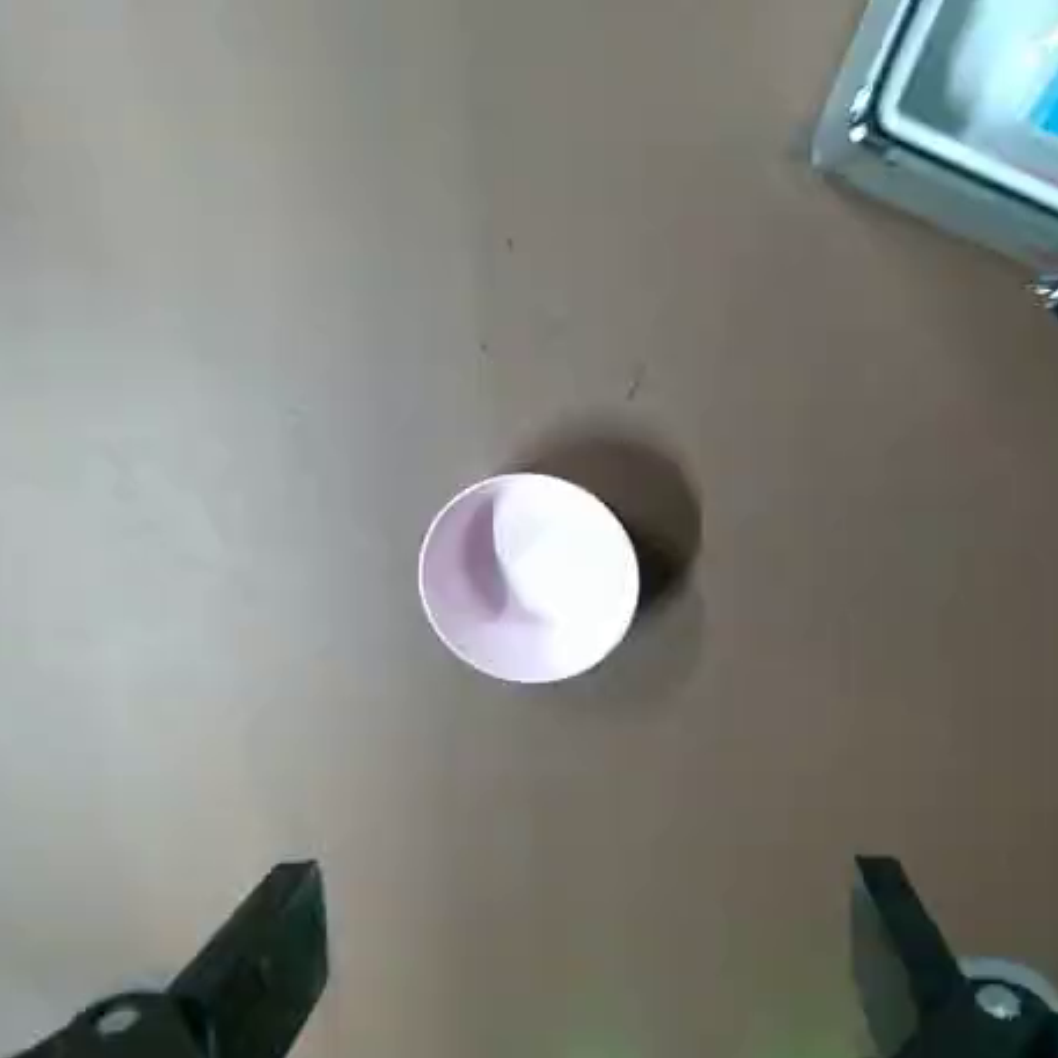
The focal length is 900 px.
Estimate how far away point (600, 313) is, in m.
0.48
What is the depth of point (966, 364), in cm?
48.1
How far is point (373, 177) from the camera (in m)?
0.46
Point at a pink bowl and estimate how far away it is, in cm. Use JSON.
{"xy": [531, 575], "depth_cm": 52.5}
